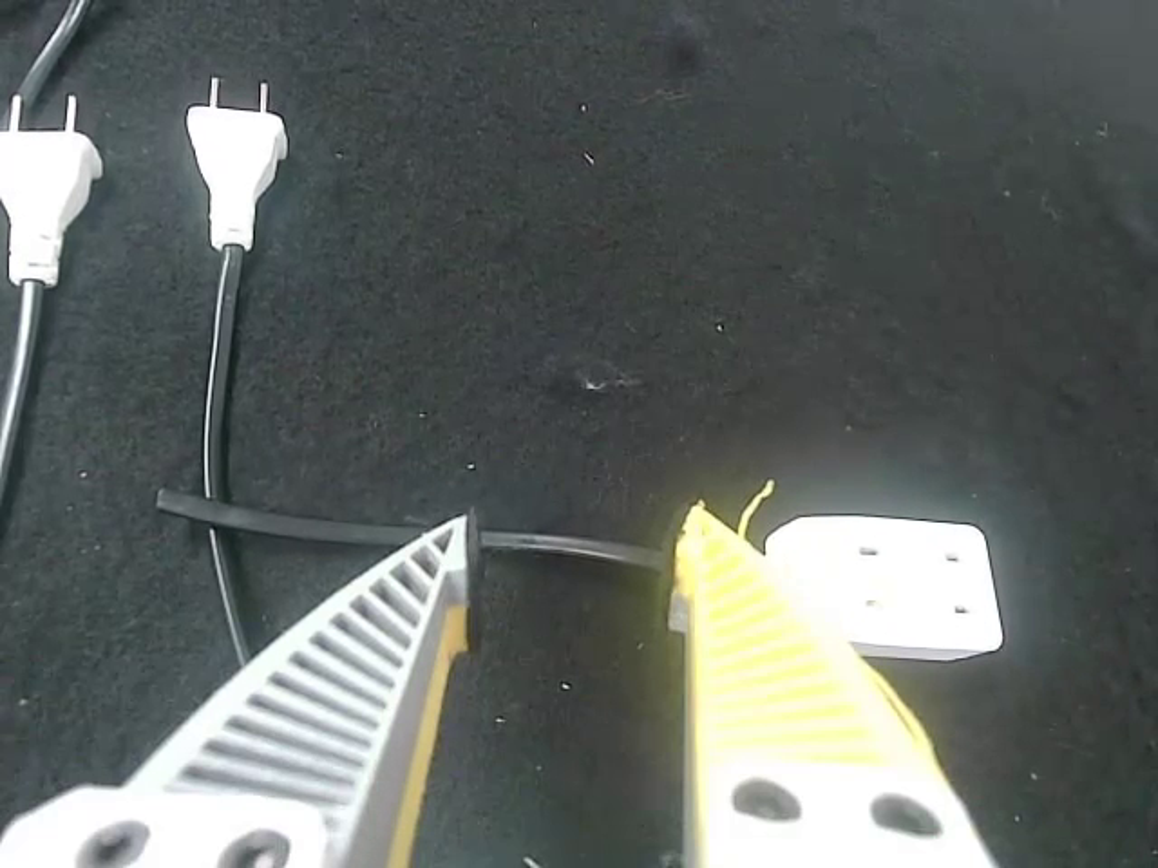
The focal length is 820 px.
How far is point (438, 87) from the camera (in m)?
0.26
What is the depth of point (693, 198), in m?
0.25
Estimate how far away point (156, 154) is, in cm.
22.5
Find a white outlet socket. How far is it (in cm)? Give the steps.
Location: (892, 586)
Edges: (880, 656), (887, 517)
Size in pixels = √((887 − 880)² + (656 − 517)²) = 139 px
Real size ≈ 3.2 cm
Depth = focal length × real size / size in pixels = 820 × 3.2 / 139 = 18.9 cm
